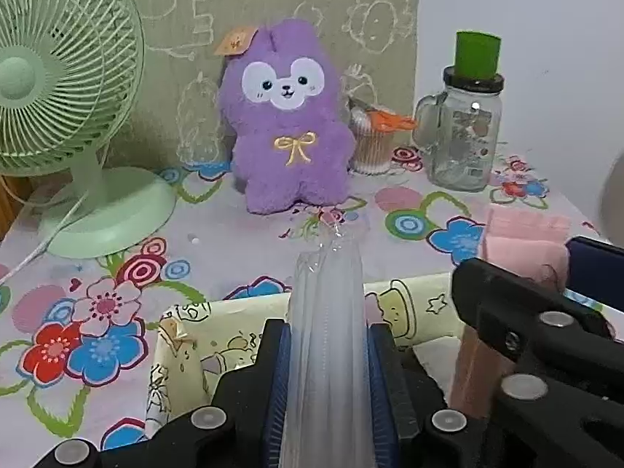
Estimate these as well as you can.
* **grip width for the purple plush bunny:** 4.6 in
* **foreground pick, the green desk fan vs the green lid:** the green desk fan
